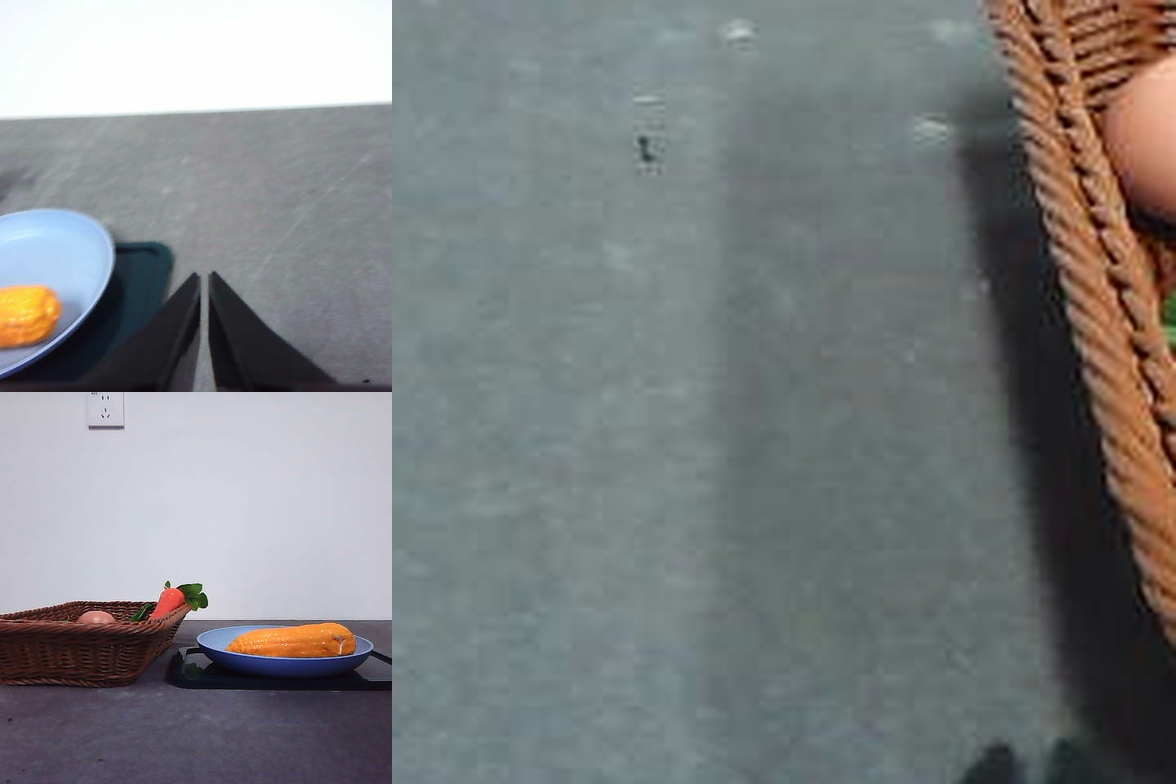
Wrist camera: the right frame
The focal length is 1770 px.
Question: does pixel (635, 747) exceed 60 cm in distance from the camera
(yes/no)
Answer: no

Question: does pixel (1165, 754) exceed 10 cm in distance from the camera
(yes/no)
Answer: yes

Question: does pixel (1076, 496) exceed 50 cm in distance from the camera
(yes/no)
Answer: no

Question: does pixel (1103, 660) exceed 50 cm in distance from the camera
(yes/no)
Answer: no

Question: does pixel (947, 263) exceed 25 cm in distance from the camera
(yes/no)
Answer: yes

Question: does pixel (865, 673) exceed 20 cm in distance from the camera
(yes/no)
Answer: yes

Question: In this image, is pixel (726, 251) over 100 cm away from the camera? (yes/no)
Answer: no

Question: What is the Euclidean distance between pixel (635, 747) and pixel (1076, 496)?
Answer: It comes to 10.6 cm.

